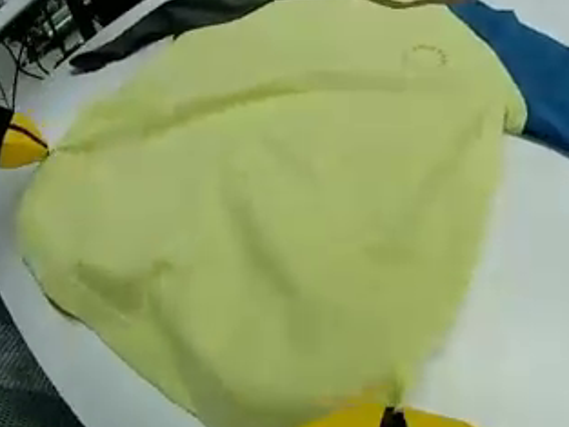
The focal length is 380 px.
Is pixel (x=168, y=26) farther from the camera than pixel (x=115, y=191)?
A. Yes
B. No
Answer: A
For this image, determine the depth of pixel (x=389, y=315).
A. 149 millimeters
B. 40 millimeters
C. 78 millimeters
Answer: A
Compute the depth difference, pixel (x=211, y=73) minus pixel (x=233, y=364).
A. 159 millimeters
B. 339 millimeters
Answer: A
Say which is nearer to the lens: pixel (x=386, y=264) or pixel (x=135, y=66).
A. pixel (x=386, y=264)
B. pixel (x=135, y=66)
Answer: A
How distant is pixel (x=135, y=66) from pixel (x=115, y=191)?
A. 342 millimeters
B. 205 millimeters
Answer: B
